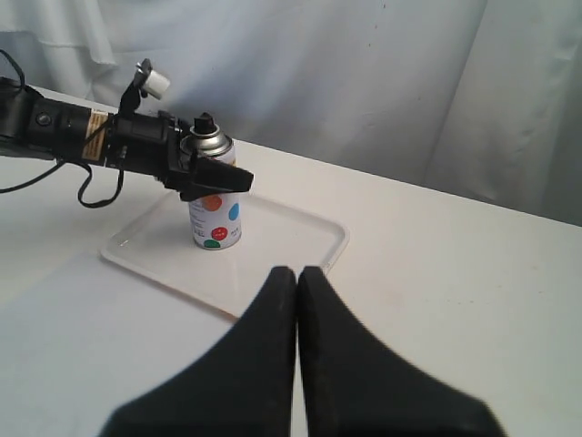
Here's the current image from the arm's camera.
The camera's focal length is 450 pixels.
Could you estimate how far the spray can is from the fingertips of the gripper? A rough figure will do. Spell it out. Three hundred ninety-six millimetres.
